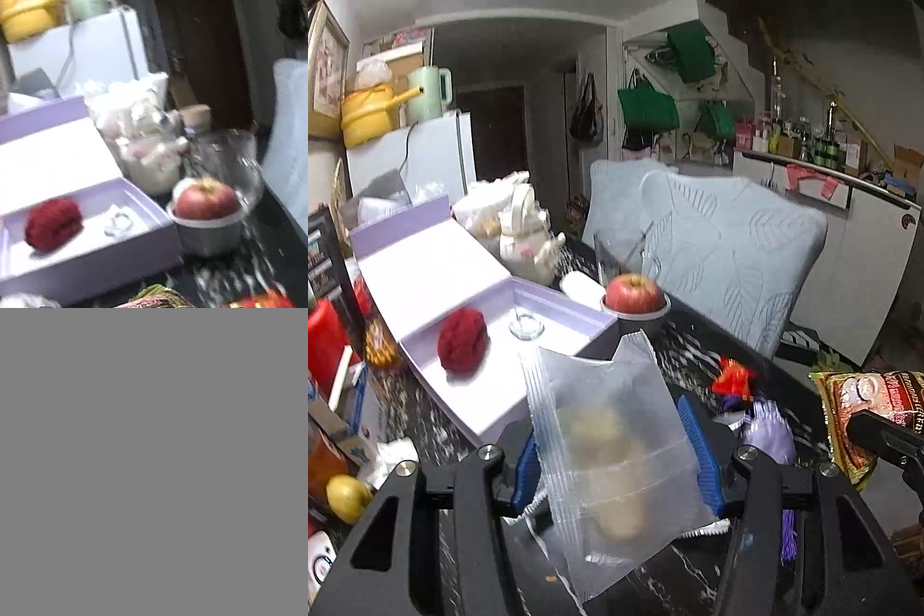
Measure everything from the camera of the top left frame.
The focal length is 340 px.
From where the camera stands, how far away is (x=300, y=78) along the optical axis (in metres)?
0.632

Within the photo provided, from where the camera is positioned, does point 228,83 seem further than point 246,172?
Yes

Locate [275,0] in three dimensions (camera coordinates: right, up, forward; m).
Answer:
(1.145, 1.507, 2.925)

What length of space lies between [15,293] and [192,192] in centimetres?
23.5

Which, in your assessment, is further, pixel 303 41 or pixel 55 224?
pixel 303 41

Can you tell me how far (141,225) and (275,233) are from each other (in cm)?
20.3

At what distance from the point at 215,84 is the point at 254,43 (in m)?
0.696

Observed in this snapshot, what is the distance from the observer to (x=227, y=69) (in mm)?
3953

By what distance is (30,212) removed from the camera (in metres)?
0.546

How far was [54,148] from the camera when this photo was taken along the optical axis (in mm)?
664

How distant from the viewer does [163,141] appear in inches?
23.70

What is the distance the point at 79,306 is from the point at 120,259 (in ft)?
0.237

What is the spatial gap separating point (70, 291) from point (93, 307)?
34 mm

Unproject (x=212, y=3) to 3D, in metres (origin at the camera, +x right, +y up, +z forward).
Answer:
(0.688, 1.792, 3.762)

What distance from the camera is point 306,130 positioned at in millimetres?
623

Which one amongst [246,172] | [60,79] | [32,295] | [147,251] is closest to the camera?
[32,295]

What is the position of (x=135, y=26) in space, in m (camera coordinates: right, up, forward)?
(-0.063, 0.482, 1.226)

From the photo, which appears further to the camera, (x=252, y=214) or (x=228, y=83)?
(x=228, y=83)

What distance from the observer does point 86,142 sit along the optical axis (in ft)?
2.224

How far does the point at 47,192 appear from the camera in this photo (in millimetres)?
566

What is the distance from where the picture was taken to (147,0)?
378.2 cm

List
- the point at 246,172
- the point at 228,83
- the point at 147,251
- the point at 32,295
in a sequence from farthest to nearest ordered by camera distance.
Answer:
the point at 228,83 → the point at 246,172 → the point at 147,251 → the point at 32,295

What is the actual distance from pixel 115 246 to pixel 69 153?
0.317 metres
